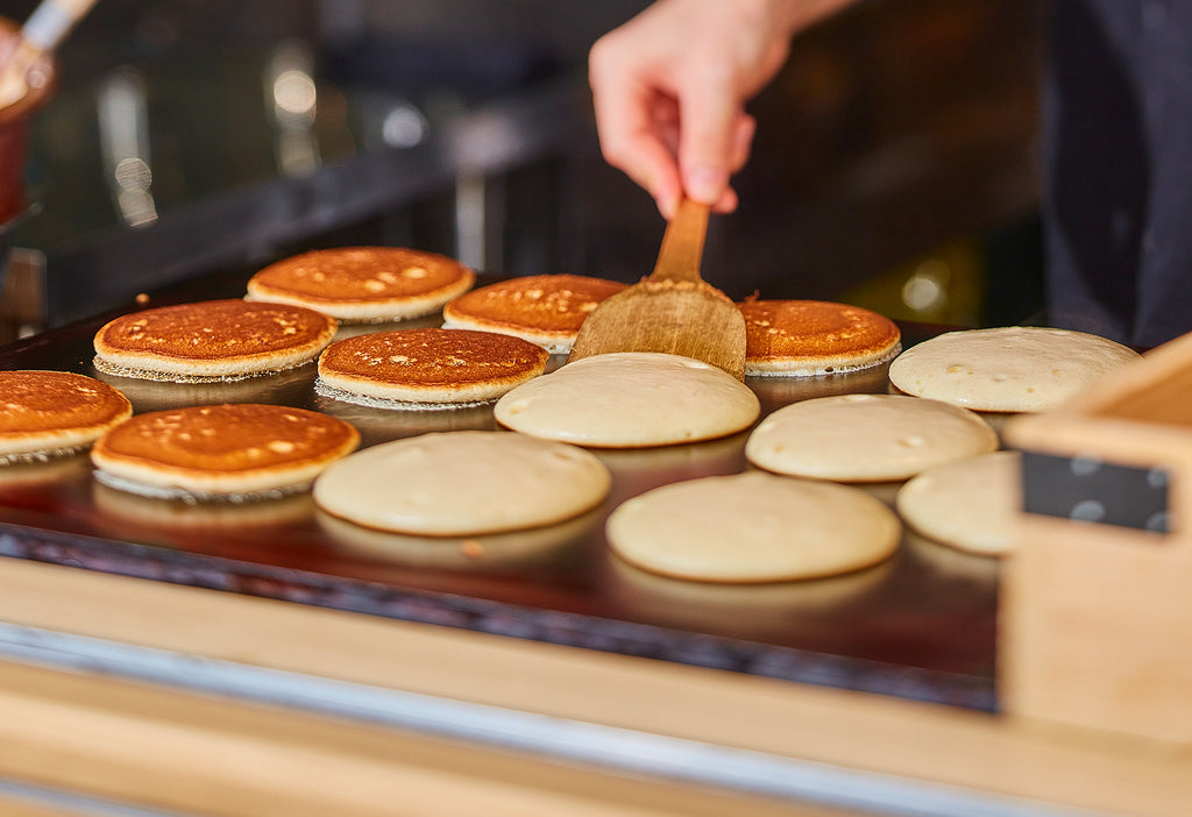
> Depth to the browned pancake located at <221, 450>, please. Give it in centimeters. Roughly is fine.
~81 cm
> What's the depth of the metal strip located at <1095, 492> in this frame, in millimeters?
~606 mm
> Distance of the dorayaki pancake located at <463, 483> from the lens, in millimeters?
~771 mm
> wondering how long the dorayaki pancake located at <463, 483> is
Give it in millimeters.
~108 mm
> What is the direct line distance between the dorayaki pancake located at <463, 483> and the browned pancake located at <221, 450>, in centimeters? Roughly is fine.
~10 cm
